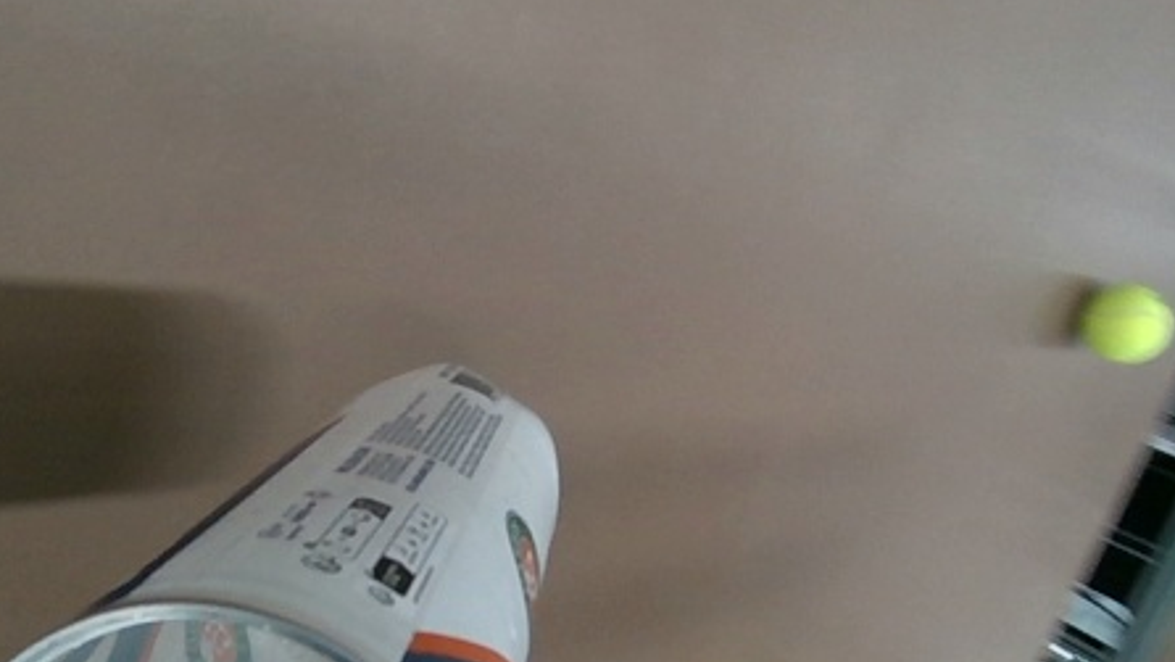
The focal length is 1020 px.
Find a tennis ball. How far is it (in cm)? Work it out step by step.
Pixel: (1126, 320)
Edges: (1127, 286), (1127, 362)
Span in the image = 362 - 286 = 76 px
True span ≈ 6.7 cm
Distance from the camera = focal length · true span / span in the image = 1020 · 6.7 / 76 = 89.9 cm
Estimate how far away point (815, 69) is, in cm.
52.9
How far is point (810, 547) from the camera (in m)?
0.746
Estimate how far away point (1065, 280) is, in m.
0.856
